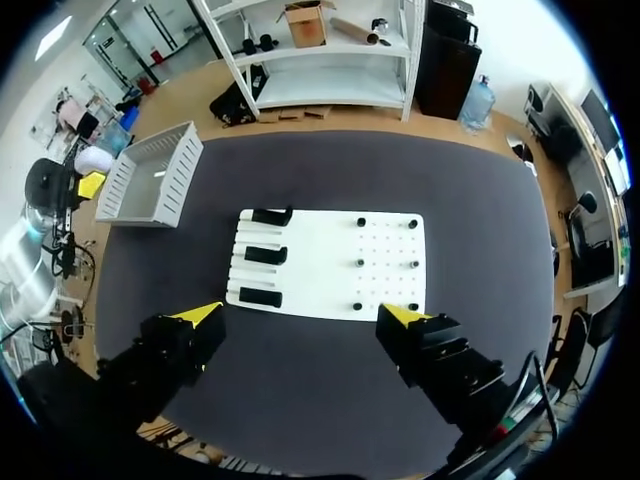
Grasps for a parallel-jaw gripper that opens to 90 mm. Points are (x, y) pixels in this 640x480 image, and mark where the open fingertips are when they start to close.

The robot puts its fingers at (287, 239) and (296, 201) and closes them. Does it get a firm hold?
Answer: Yes

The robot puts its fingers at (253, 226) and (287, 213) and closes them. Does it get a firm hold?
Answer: No

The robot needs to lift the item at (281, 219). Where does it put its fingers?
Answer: [[273, 233], [277, 207]]

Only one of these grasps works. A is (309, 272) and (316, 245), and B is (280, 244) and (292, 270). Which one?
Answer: B

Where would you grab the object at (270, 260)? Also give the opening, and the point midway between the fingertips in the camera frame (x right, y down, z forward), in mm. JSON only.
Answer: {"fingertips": [[267, 271], [272, 243]], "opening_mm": 42, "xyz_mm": [-55, 36, 306]}

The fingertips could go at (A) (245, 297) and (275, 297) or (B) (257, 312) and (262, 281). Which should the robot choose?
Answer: B

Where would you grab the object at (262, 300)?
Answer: [[264, 311], [267, 283]]

